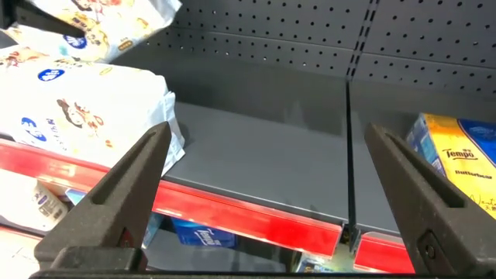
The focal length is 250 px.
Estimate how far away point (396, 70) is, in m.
0.441
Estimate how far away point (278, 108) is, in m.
0.402
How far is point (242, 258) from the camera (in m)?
0.670
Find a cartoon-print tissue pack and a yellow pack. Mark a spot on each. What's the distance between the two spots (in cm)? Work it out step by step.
Cartoon-print tissue pack: pixel (81, 107), depth ≈ 24.3 cm
Yellow pack: pixel (453, 142), depth ≈ 29.0 cm
Gap across the image ≈ 40.0 cm
Depth gap = 29.0 − 24.3 = 4.7 cm
Distance = √(gap across the image² + depth gap²) = √(40.0² + 4.7²) = 40.3 cm
